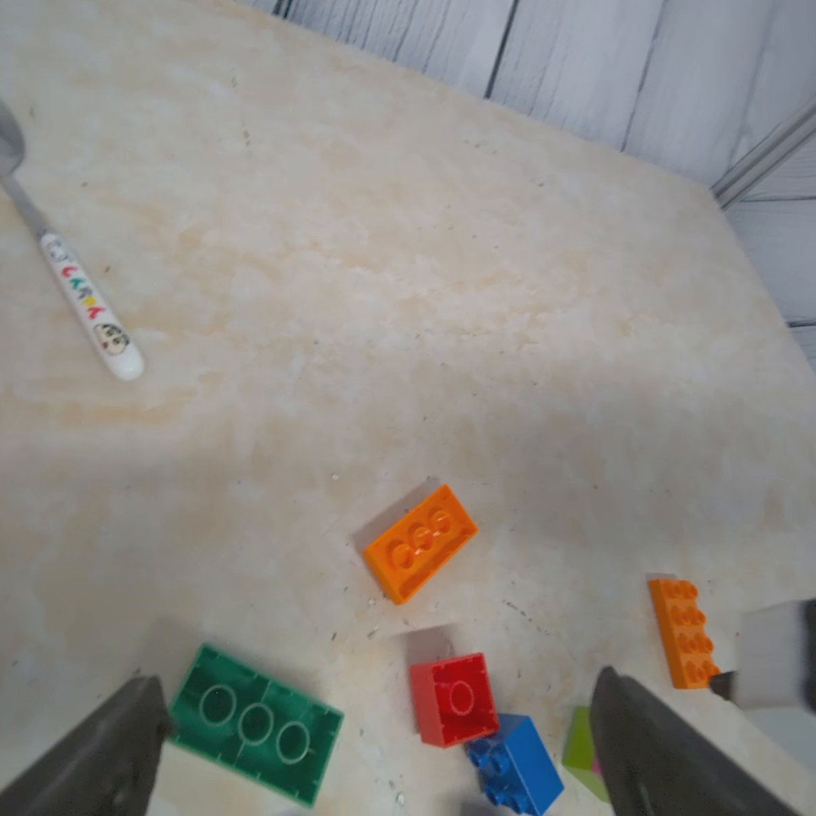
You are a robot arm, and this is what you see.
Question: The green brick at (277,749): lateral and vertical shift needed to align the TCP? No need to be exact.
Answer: left by 1 inch and down by 4 inches

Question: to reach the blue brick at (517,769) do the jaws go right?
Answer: yep

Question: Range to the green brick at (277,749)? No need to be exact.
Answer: around 7 inches

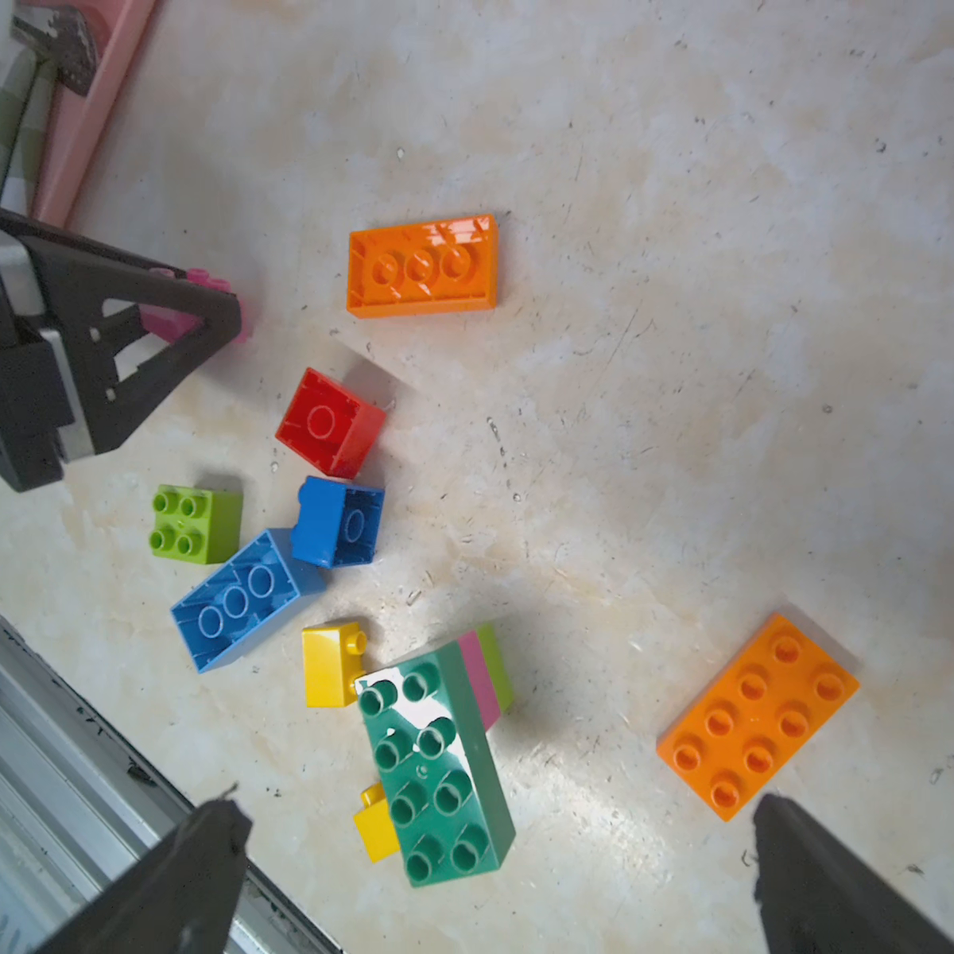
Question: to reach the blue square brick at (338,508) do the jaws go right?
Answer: nope

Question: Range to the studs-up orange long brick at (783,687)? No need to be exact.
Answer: around 7 inches

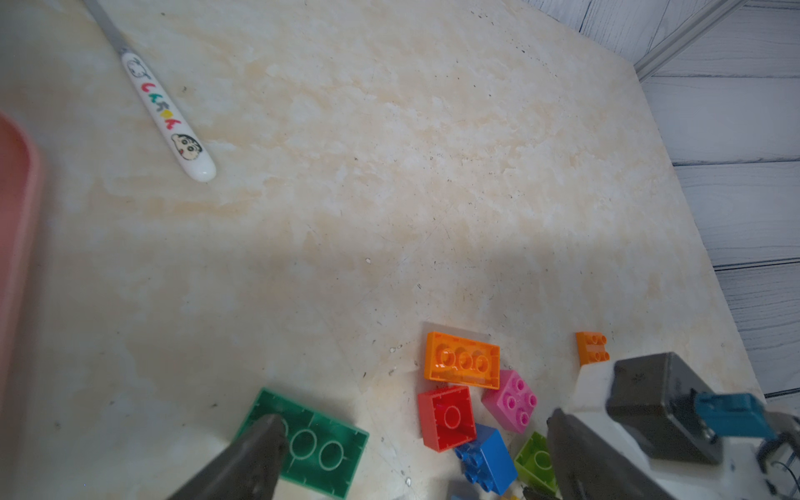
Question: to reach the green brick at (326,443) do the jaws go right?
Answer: nope

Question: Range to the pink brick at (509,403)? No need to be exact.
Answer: around 8 inches

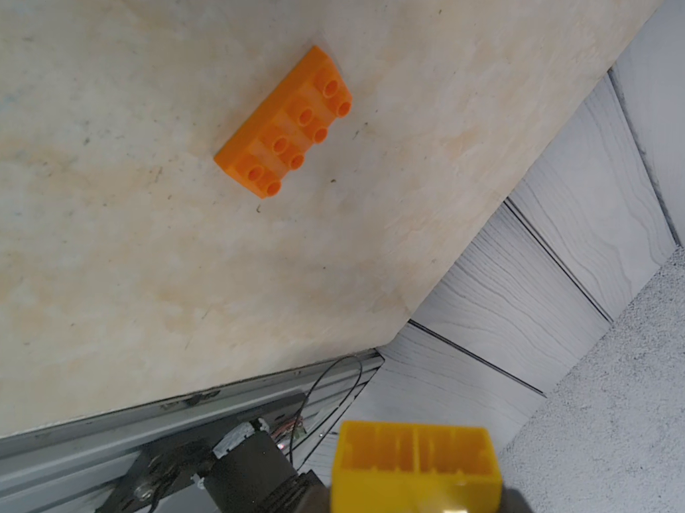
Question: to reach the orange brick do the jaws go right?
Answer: nope

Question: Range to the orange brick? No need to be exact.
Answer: around 8 inches

